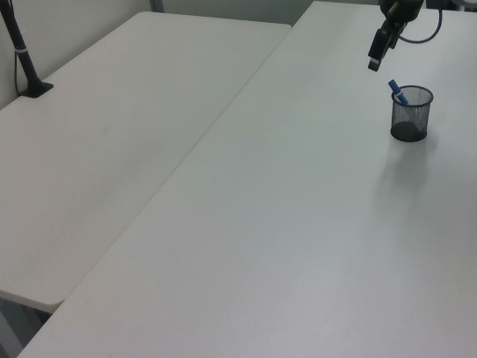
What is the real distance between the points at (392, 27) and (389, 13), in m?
0.03
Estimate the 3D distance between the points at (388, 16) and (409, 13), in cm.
3.9
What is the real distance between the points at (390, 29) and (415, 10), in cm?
5.7
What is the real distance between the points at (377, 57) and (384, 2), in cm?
10.4
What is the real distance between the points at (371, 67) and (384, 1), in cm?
13.4
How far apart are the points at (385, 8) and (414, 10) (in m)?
0.05
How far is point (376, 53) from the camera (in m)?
1.04
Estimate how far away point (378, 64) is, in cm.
107.6
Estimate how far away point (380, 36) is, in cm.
101.0
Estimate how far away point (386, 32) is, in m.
1.01
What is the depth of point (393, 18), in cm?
100.6
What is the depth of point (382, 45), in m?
1.02
